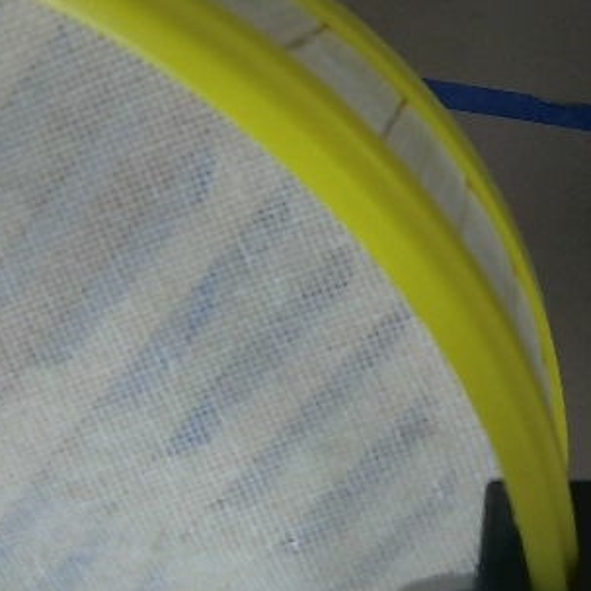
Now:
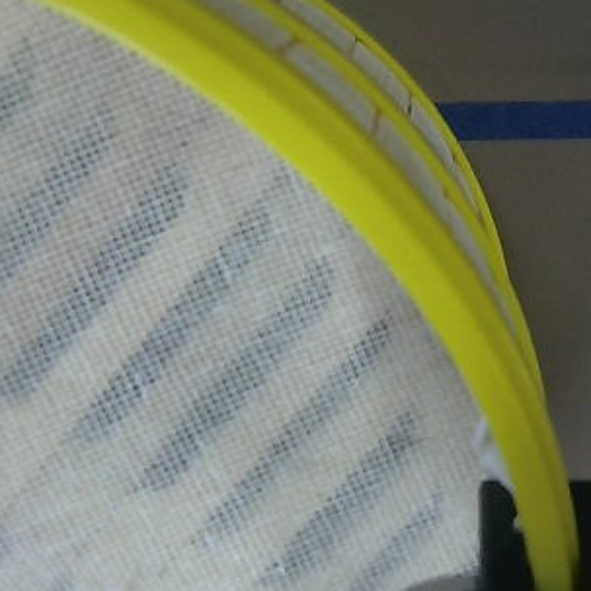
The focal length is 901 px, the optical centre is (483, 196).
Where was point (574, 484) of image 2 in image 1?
on the gripper
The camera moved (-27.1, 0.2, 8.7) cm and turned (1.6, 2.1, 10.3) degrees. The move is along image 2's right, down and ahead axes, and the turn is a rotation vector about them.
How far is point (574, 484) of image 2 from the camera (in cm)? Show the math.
Same point in image 1: it moves with the camera, so can't triangulate
Estimated depth ≈ 15.6 cm
